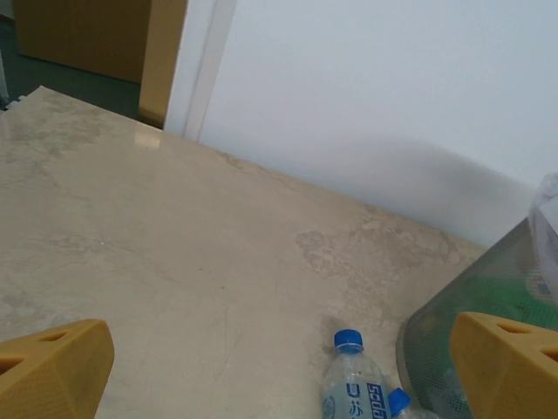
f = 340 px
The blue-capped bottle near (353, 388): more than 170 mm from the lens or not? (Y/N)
Y
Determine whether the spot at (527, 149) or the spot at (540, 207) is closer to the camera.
the spot at (540, 207)
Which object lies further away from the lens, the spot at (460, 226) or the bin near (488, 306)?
the spot at (460, 226)
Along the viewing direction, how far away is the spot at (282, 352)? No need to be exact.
~386 mm
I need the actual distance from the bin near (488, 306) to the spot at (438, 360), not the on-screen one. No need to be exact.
~91 mm
